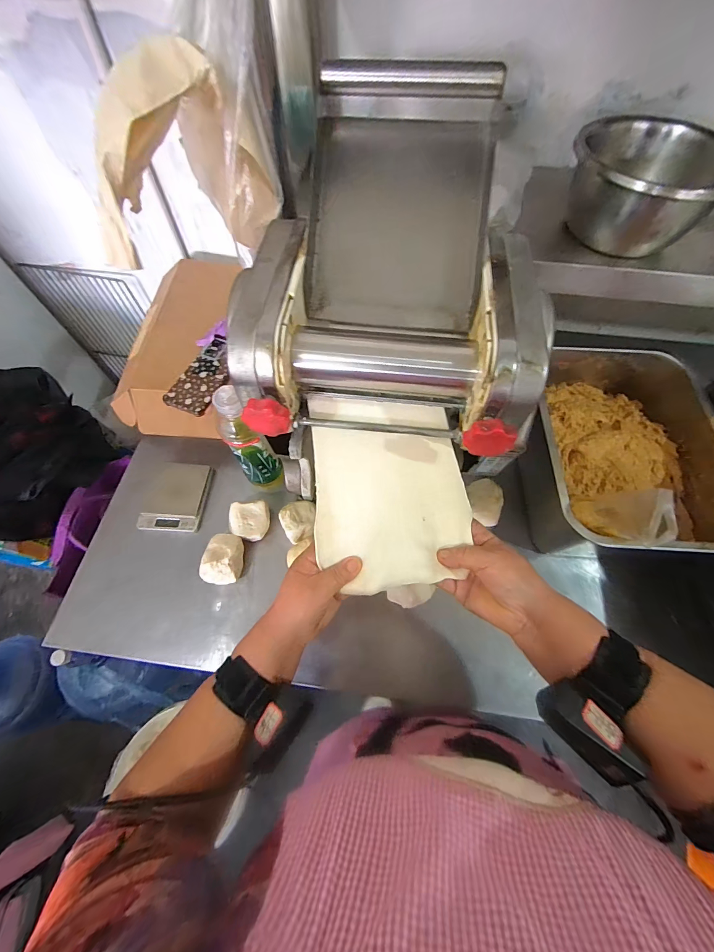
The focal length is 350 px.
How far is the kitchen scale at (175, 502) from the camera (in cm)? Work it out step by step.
Opposite edges: (137, 529), (214, 470)
True span ≈ 16.9 cm
Span in the image = √((214 - 137)² + (529 - 470)²) = 97 px
Distance = focal length × true span / span in the image = 350 × 16.9 / 97 = 61.0 cm
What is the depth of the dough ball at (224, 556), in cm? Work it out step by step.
Opposite edges: (222, 533), (222, 585)
True span ≈ 8.4 cm
Span in the image = 585 - 533 = 52 px
Distance = focal length × true span / span in the image = 350 × 8.4 / 52 = 56.5 cm
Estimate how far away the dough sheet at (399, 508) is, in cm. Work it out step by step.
Opposite edges: (367, 399), (367, 596)
True span ≈ 21.6 cm
Span in the image = 596 - 399 = 197 px
Distance = focal length × true span / span in the image = 350 × 21.6 / 197 = 38.4 cm
